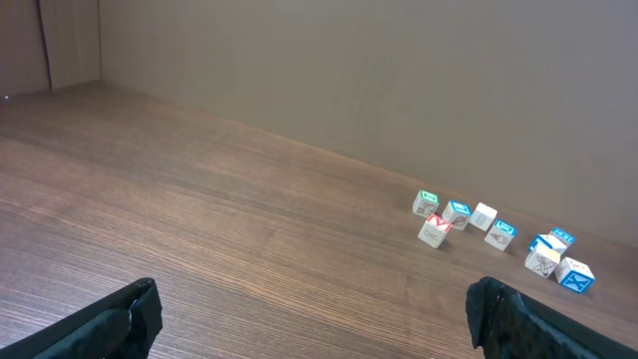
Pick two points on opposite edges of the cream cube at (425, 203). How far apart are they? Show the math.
Physical size: about 3.9 cm
Opposite edges: (421, 216), (430, 192)
Size in the image = sqrt((430 - 421)^2 + (216 - 192)^2) = 26 px
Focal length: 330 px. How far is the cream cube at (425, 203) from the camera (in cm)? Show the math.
Distance = focal length * physical size / size in the image = 330 * 3.9 / 26 = 49.5 cm
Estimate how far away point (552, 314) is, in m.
0.069
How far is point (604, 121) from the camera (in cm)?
52.4
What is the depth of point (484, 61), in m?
0.519
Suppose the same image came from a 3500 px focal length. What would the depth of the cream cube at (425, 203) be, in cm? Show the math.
Distance = focal length * physical size / size in the image = 3500 * 3.9 / 26 = 525.0 cm
